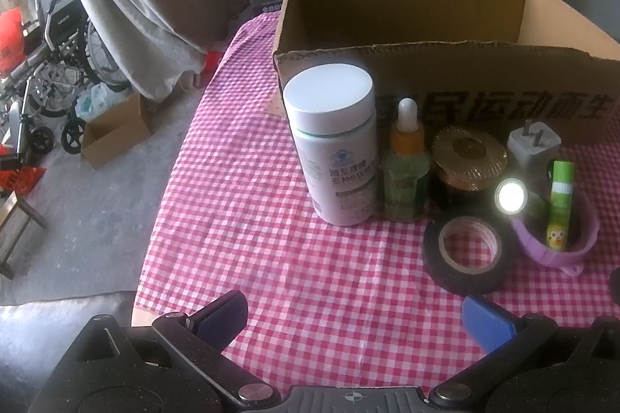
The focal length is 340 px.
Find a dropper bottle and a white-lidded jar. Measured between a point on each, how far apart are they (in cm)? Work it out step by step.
Dropper bottle: at (407, 163), depth ≈ 19.9 cm
White-lidded jar: at (327, 98), depth ≈ 16.5 cm
Offset in the image plane ≈ 5.4 cm
Depth offset = 19.9 − 16.5 = 3.4 cm
Straight-line distance = √(offset in the image plane² + depth offset²) = √(5.4² + 3.4²) = 6.4 cm
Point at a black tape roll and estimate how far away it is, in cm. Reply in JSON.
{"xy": [459, 280], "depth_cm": 19.9}
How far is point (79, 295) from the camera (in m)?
0.70
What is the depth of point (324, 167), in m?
0.19
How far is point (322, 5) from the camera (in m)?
0.33
